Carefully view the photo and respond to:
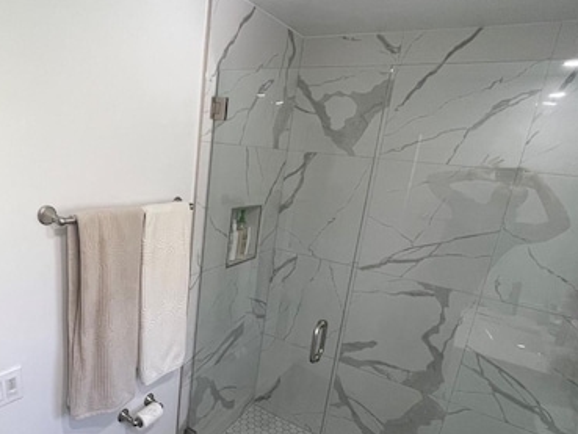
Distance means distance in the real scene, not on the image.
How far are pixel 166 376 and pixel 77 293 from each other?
29.3 inches

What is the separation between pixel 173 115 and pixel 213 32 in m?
0.37

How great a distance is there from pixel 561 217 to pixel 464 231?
0.34m

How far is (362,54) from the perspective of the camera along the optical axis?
2.25 metres

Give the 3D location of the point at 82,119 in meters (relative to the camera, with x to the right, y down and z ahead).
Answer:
(-0.62, -0.29, 1.11)

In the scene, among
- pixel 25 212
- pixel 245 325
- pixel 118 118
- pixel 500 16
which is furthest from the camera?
pixel 245 325

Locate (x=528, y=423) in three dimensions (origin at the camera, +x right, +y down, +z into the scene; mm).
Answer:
(1086, 985, 1986)

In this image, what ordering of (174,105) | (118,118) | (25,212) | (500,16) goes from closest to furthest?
1. (25,212)
2. (118,118)
3. (174,105)
4. (500,16)

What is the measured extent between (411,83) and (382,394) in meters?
1.63

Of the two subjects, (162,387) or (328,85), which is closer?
(162,387)

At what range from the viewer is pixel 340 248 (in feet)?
7.58

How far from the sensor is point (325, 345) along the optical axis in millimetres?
2262

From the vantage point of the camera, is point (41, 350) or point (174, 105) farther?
point (174, 105)

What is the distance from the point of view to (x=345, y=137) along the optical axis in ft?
7.40

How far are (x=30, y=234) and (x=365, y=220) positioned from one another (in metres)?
1.69

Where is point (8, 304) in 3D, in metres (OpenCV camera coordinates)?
(-0.80, 0.25, 0.96)

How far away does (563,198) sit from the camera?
1.89m

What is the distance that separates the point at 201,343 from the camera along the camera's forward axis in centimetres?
191

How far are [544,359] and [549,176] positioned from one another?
803mm

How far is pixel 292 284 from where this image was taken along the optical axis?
243cm

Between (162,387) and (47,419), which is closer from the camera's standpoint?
(47,419)

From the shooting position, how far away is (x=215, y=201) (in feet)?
5.92

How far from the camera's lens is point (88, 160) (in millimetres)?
1150
